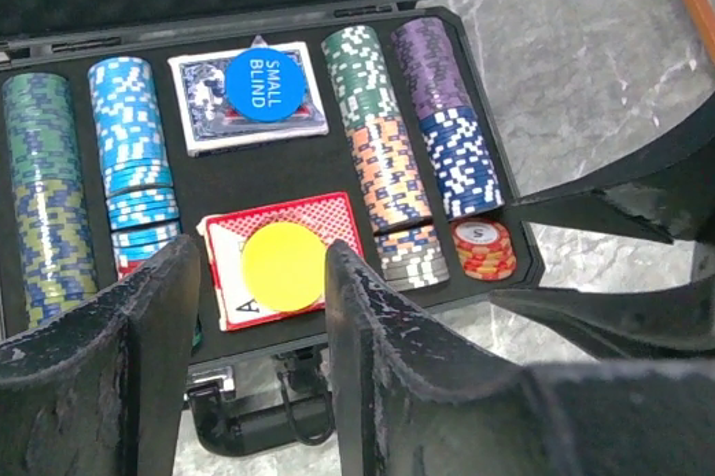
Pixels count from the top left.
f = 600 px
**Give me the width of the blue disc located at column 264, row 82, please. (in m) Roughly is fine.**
0.05 m.

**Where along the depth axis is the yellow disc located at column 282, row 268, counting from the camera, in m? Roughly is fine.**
0.33 m.

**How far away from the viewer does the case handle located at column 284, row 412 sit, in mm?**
359 mm.

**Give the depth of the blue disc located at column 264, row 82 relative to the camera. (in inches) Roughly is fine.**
14 in.

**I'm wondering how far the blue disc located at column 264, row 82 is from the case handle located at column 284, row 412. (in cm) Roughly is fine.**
20 cm.

